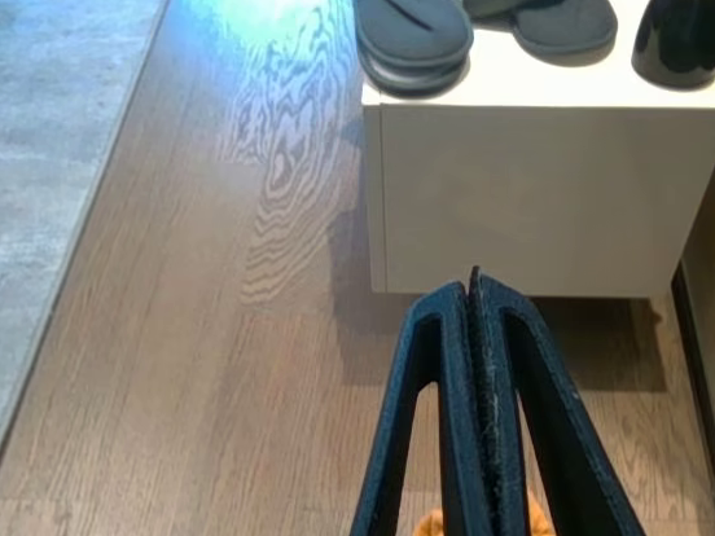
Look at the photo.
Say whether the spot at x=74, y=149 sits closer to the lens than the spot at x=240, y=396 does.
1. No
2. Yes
1
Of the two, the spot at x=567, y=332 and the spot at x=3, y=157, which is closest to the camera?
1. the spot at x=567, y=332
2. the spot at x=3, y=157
1
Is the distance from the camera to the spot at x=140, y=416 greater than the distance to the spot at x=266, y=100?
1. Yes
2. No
2
